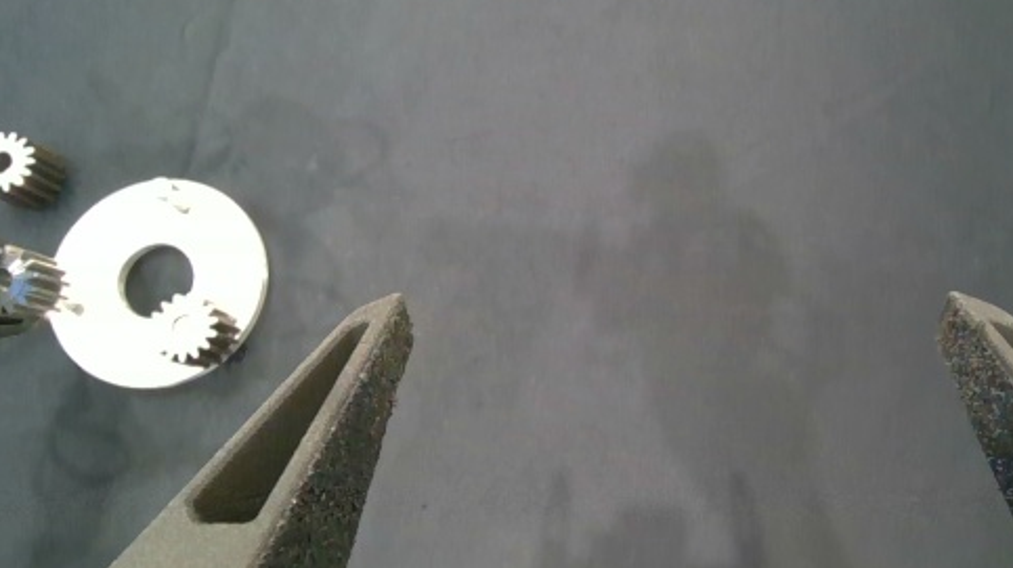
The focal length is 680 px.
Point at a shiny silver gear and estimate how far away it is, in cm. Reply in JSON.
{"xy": [17, 281], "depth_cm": 38.7}
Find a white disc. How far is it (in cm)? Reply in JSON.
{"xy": [166, 212], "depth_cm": 44.2}
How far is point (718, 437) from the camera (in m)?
0.42
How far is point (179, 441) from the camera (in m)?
0.42
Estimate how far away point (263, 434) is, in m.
0.09
